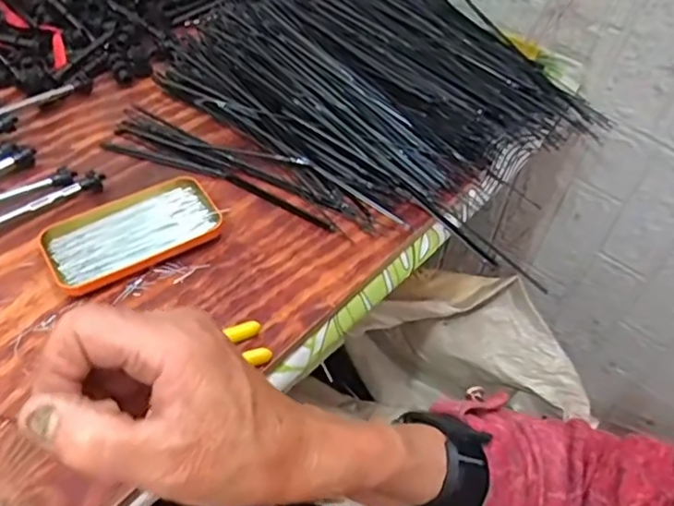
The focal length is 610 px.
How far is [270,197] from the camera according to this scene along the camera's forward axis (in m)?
0.576

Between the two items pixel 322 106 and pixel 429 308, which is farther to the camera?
pixel 429 308

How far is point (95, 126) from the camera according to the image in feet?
2.043

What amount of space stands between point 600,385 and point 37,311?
0.901m

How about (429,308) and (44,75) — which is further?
(429,308)

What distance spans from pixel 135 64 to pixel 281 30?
0.167m

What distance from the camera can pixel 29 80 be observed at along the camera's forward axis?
0.635 metres

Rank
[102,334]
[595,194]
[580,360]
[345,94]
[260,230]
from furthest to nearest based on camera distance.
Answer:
[580,360] > [595,194] > [345,94] > [260,230] > [102,334]

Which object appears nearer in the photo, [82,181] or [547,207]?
[82,181]

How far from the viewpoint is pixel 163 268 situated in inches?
20.53

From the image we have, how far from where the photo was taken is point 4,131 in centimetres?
58.6

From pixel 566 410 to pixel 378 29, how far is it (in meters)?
0.479

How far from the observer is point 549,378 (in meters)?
0.716

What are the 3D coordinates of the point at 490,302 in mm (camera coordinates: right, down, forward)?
(195, 63, 775)

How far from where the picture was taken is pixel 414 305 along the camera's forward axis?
0.749 m

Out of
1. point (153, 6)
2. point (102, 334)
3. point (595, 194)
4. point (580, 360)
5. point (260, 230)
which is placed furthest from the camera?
point (580, 360)

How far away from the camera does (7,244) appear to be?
1.719ft

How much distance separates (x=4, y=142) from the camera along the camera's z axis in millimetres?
585

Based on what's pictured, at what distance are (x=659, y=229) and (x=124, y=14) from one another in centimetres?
71.8

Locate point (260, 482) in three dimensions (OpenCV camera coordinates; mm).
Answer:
(-31, 95, 253)

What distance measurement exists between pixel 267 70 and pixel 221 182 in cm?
13.1

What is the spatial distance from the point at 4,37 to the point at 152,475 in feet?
2.014

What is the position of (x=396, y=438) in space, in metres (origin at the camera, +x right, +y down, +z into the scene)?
(0.029, 0.090, 0.299)
